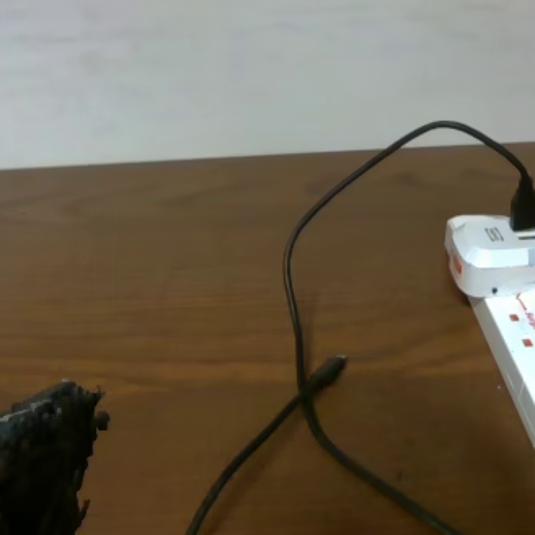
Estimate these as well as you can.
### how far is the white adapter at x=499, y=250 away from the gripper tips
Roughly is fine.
Around 26 cm to the white adapter at x=499, y=250.

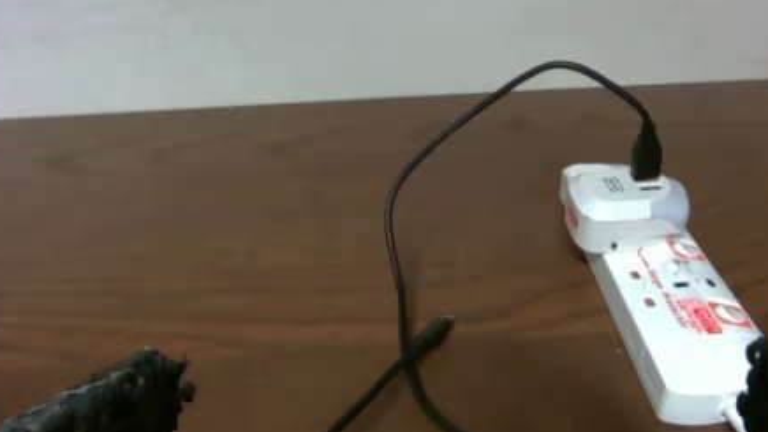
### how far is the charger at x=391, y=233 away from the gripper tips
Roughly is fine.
Around 32 cm to the charger at x=391, y=233.

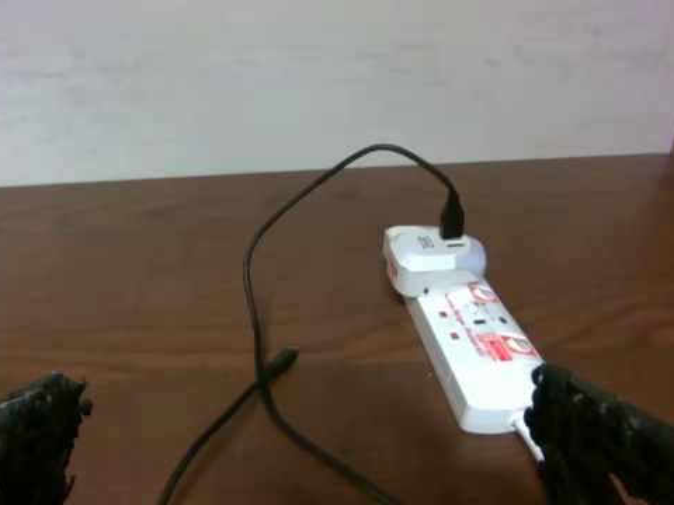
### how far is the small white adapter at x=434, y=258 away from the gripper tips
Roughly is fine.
Around 26 cm to the small white adapter at x=434, y=258.

